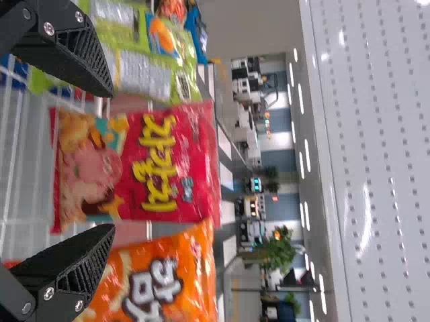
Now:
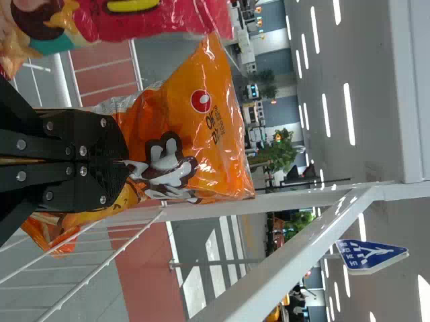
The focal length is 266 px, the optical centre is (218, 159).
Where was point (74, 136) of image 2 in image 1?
moved
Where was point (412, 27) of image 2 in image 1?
[344, 242]
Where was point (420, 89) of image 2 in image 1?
[351, 288]
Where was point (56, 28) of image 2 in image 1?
[105, 213]
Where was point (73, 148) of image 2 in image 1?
moved
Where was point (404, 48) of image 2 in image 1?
[339, 256]
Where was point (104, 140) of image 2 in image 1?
moved
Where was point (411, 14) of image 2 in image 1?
[343, 233]
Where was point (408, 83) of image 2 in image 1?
[342, 282]
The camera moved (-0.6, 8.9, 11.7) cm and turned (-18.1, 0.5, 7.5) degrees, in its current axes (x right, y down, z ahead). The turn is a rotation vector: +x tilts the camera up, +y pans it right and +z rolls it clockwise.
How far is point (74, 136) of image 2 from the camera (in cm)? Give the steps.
Match in image 1: it moved, so can't triangulate
Depth ≈ 12.8 cm
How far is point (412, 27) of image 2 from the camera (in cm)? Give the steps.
Match in image 1: (344, 242)
Lens distortion: small
Without the rotation = (344, 242) rotated by (18.1, -0.5, -7.5) degrees = (341, 139)
Parallax in y = 139 - 27 = 112 px
Pixels from centre = 139 - 159 = -20 px
Depth = (focal length · move down - pixels from centre · move ahead) / parallax = (266 · 8.9 - (-20) · 11.7) / 112 = (2367.4 - (-234)) / 112 = 2601.4 / 112 = 23.2 cm
